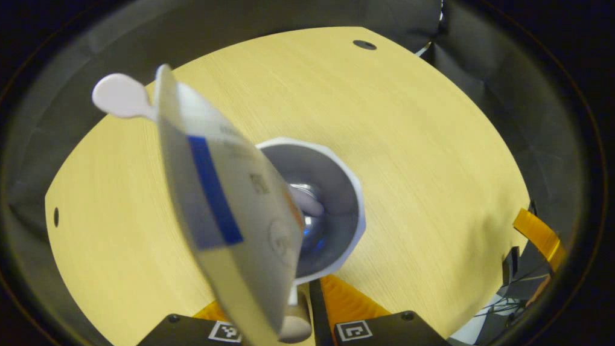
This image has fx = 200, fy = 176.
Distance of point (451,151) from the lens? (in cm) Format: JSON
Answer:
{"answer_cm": 33.1}
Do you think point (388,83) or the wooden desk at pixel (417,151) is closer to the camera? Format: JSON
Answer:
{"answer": "wooden desk at pixel (417,151)"}
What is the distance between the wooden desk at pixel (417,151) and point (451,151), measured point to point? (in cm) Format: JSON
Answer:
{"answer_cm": 10.5}
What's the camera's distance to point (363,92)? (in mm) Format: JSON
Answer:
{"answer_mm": 374}
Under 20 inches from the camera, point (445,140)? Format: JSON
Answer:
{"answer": true}
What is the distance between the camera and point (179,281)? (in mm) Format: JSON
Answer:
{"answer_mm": 208}
